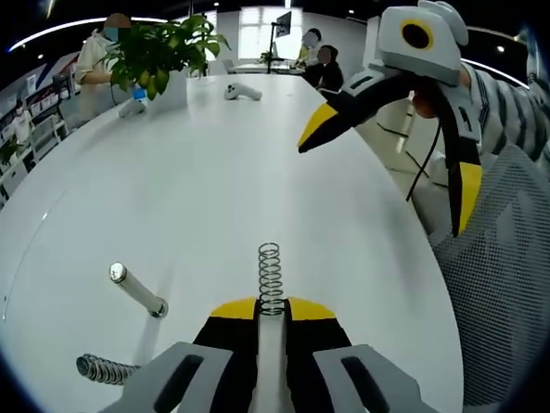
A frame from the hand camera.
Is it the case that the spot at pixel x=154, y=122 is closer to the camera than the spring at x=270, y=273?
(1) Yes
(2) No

2

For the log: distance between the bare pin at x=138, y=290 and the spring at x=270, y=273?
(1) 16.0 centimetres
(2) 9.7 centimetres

2

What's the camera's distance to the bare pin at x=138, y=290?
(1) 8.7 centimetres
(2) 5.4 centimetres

1

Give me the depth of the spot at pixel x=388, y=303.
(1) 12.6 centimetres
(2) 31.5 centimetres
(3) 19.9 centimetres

1

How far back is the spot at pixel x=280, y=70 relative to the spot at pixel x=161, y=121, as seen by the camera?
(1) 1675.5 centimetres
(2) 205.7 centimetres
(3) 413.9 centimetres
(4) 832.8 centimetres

2

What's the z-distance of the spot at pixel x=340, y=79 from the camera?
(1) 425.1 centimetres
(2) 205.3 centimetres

2

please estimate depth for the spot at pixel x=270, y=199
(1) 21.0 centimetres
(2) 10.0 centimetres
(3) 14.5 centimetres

1

